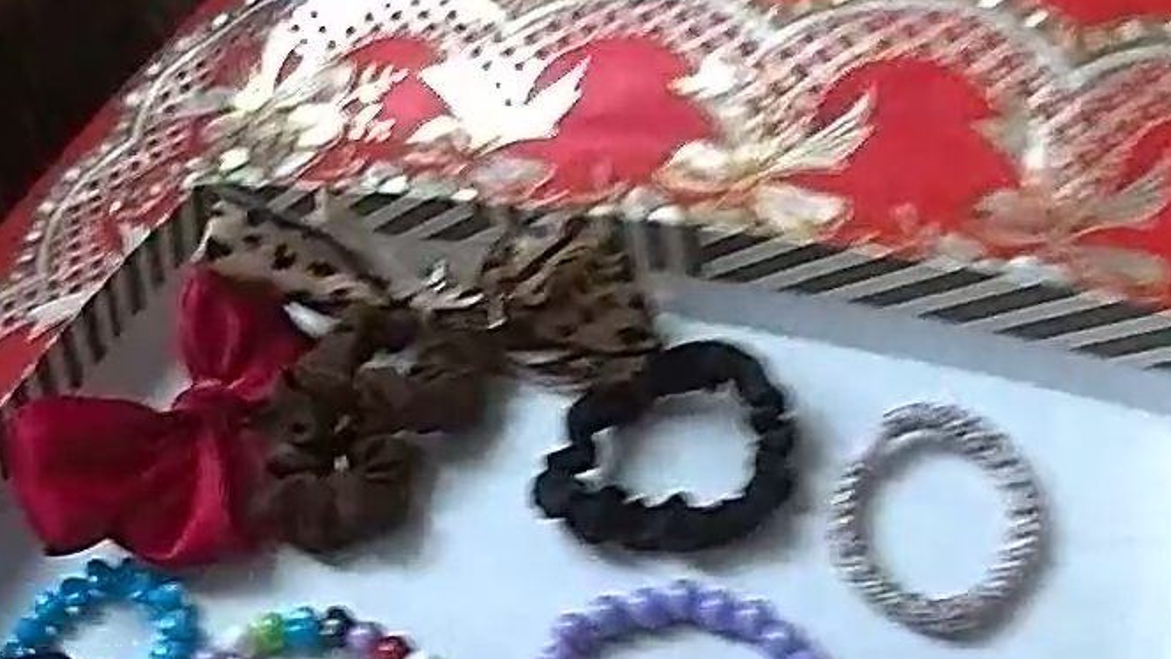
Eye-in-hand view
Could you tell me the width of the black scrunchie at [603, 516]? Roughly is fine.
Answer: 65 mm
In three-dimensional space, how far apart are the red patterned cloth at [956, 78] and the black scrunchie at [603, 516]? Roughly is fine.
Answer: 205 mm
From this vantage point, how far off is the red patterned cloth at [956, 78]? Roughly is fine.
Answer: 324 mm
